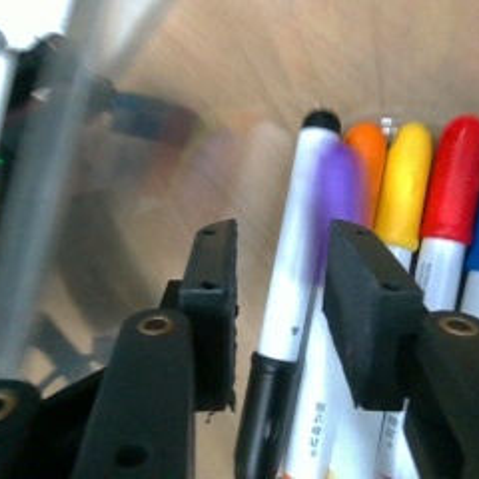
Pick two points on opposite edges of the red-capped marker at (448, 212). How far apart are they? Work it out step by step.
True span ≈ 1.6 cm
Edges: (426, 208), (473, 217)
Span in pixels = √((473 − 426)² + (217 − 208)²) = 48 px
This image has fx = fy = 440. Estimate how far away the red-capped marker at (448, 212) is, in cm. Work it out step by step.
Depth = focal length × true span / span in pixels = 440 × 1.6 / 48 = 14.7 cm
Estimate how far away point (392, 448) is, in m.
0.134
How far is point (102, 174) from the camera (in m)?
0.227
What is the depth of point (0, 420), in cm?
5.6
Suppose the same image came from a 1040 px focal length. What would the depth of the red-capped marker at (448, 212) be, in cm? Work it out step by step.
Depth = focal length × true span / span in pixels = 1040 × 1.6 / 48 = 34.7 cm
